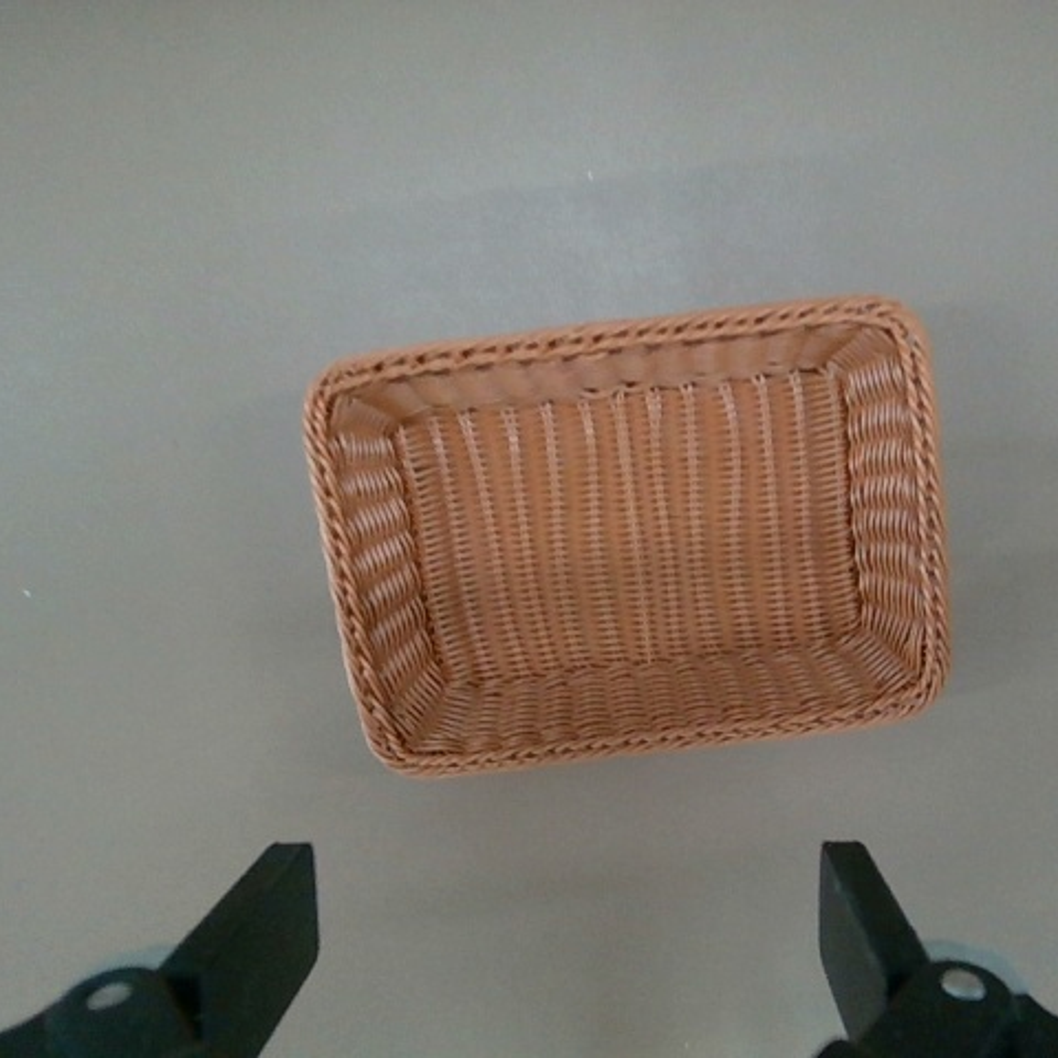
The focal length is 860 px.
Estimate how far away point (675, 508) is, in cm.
52.4
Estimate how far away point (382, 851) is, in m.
0.578
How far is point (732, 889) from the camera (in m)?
0.584
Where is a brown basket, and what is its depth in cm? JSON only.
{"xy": [640, 534], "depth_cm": 52.7}
